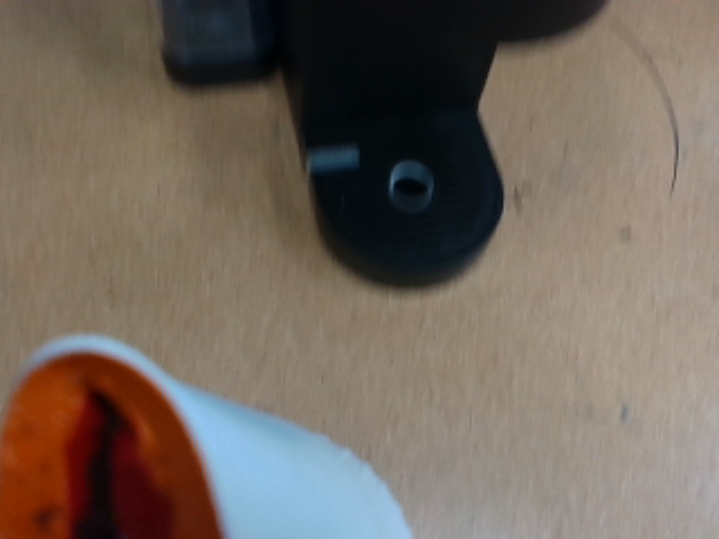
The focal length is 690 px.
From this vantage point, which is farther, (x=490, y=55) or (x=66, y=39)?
(x=66, y=39)

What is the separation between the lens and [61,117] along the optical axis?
0.45 meters

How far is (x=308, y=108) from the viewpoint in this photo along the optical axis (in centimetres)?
41.7

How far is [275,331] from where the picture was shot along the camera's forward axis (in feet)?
1.32

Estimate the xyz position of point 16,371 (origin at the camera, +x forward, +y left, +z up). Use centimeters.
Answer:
(37.8, 19.3, -5.6)

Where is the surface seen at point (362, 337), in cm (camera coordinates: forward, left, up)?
(40.6, 0.5, -4.1)

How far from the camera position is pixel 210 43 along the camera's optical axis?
0.45 metres

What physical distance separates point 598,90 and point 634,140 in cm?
4.8

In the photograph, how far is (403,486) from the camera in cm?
37.1

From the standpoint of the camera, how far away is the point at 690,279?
444mm

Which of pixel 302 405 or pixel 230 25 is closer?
pixel 302 405

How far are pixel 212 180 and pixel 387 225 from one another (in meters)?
0.12

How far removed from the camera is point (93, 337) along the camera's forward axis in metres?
0.38

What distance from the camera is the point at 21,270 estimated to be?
404 mm

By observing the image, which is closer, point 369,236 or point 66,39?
point 369,236

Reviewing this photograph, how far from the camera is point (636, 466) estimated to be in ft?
1.27

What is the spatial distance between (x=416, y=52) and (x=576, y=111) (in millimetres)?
159

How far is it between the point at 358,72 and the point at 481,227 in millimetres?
117

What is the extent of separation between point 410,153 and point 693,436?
0.773 feet

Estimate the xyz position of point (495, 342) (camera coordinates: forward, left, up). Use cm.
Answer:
(41.2, -7.5, -4.4)

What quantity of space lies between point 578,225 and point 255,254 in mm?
211
